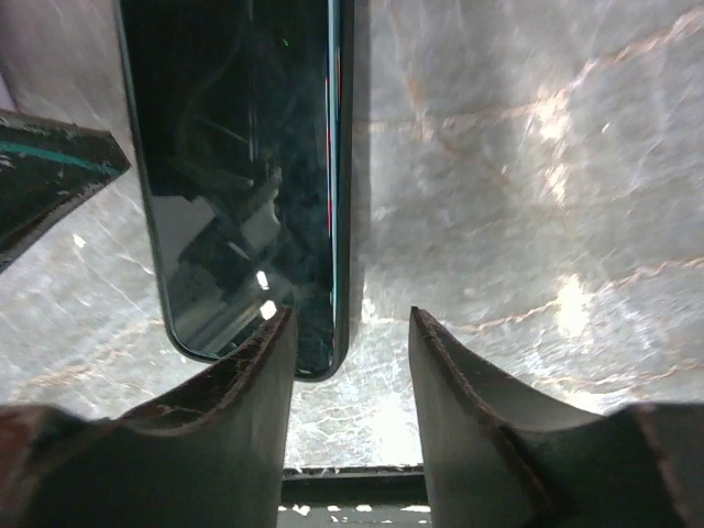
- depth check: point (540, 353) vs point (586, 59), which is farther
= point (540, 353)
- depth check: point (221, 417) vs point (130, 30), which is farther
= point (130, 30)
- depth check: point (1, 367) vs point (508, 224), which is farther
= point (1, 367)
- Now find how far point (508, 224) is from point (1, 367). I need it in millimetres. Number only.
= 255
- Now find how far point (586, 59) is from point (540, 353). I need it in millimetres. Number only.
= 99
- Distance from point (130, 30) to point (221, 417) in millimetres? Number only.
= 138
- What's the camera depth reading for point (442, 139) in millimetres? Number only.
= 152
